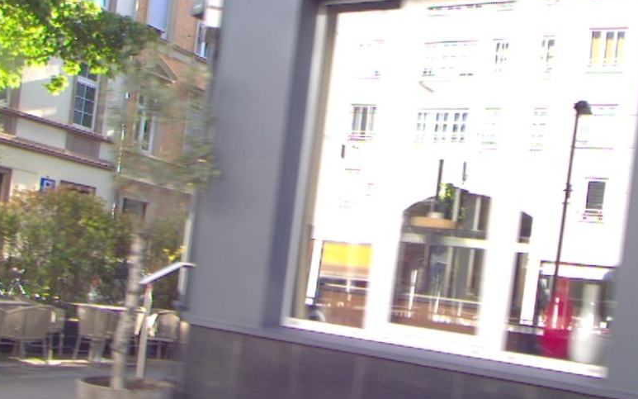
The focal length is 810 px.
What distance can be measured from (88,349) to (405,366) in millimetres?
8323

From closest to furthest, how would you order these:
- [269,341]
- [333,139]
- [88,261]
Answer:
[269,341] < [333,139] < [88,261]

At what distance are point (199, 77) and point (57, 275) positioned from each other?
6.34m

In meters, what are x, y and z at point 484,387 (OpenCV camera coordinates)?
(0.98, 1.06, 4.66)

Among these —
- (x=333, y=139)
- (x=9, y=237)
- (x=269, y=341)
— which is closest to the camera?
(x=269, y=341)

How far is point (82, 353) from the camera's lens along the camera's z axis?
39.5 feet

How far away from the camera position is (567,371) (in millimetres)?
4740

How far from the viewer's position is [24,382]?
8756mm

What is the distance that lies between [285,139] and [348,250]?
115cm

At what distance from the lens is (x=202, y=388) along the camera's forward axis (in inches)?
230

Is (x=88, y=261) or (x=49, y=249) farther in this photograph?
(x=88, y=261)

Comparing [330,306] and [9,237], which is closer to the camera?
[330,306]

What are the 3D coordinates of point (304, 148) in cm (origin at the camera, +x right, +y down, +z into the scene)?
(-10, -35, 600)

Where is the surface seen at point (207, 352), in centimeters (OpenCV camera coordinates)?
(-80, 106, 583)

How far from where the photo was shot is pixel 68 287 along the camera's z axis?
12.5 meters

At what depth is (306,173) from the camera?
603 centimetres

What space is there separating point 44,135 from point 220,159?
67.6ft

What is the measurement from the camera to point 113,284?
12839 millimetres

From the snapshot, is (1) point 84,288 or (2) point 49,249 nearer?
(2) point 49,249

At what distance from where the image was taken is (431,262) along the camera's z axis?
46.2ft

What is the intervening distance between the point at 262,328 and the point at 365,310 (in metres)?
0.75

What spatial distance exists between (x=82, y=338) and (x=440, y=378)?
6.91 m

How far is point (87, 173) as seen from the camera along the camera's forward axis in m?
26.6
